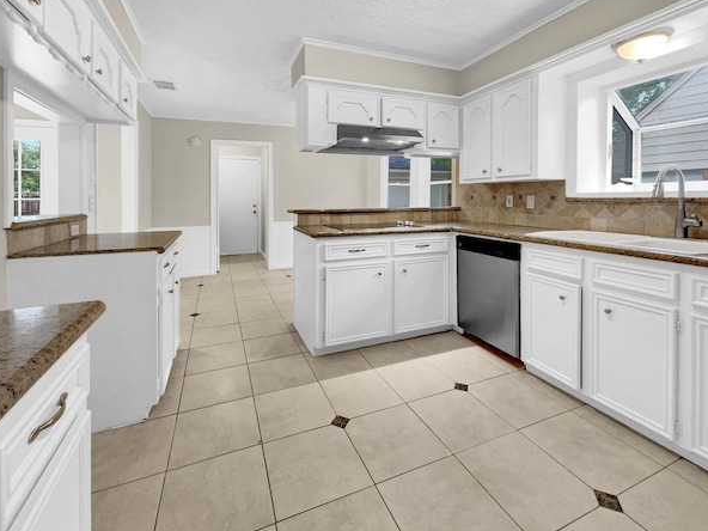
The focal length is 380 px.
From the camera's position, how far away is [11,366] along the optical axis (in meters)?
0.55

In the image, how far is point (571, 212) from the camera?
2.94 metres

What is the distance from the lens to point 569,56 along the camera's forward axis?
8.82 ft

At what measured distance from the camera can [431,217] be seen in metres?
3.92

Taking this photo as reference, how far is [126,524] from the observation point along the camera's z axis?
1.33 meters

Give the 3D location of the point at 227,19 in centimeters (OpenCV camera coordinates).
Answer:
(-94, -183, 285)

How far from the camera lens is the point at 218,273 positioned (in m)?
5.89

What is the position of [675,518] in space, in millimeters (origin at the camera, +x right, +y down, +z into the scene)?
(1163, 918, 1379)

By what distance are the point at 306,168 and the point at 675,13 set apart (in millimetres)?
4891

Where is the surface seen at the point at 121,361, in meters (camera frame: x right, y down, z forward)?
(-1.19, 0.49, 1.91)

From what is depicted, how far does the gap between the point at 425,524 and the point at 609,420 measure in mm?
1260

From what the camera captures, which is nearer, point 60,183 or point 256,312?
point 60,183

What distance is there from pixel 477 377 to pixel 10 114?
2.86 m

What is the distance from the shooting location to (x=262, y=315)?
12.4 ft

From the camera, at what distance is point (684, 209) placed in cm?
222

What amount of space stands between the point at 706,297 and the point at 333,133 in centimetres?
268

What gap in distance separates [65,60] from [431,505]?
2.28 metres

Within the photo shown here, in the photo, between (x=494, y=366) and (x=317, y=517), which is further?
(x=494, y=366)

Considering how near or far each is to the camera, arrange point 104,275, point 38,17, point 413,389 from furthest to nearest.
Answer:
point 413,389
point 104,275
point 38,17

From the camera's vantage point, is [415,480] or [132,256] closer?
[415,480]

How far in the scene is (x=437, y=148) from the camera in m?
3.69

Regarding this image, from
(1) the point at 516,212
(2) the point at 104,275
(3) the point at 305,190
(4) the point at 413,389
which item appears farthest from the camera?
(3) the point at 305,190

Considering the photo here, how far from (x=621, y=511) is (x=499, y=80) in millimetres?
3021
